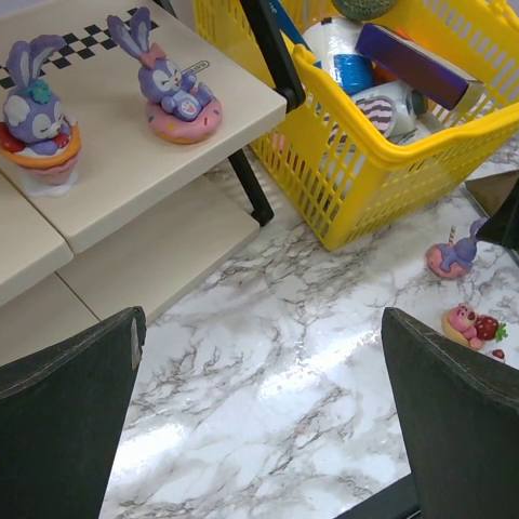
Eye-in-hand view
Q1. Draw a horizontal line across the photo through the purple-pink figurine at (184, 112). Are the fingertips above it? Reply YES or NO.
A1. NO

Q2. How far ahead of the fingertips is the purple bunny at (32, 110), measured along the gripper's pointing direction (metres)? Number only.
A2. 0.147

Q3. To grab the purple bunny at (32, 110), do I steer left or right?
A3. left

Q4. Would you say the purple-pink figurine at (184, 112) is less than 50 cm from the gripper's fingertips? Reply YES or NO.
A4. YES

